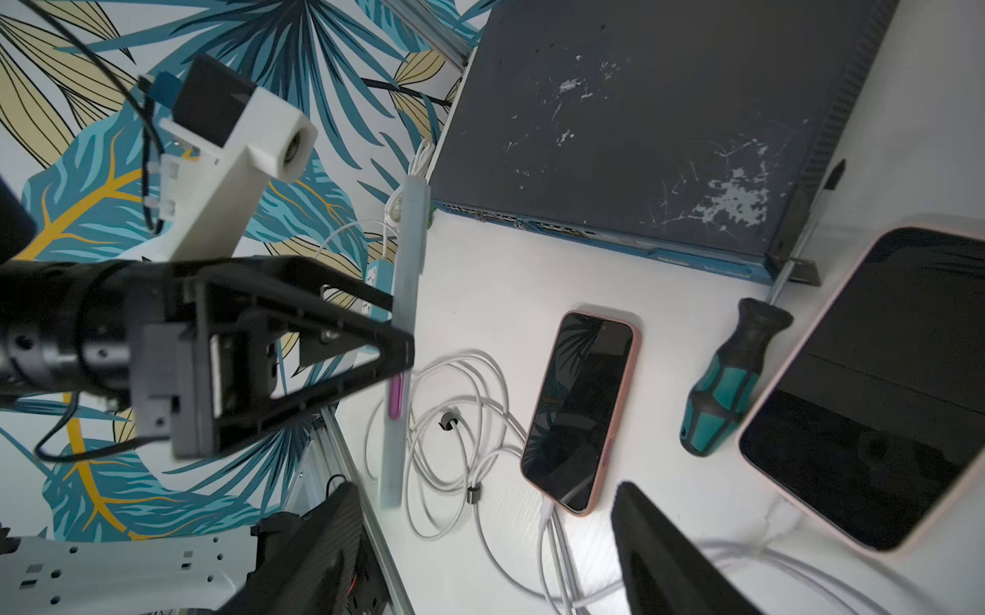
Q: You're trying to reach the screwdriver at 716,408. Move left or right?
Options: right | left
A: right
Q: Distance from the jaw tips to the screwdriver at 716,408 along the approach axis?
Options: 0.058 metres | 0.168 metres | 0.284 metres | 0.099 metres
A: 0.099 metres
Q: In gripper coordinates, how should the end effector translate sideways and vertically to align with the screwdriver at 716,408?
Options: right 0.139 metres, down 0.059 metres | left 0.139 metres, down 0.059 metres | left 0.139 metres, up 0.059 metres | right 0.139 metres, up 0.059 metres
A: right 0.139 metres, down 0.059 metres
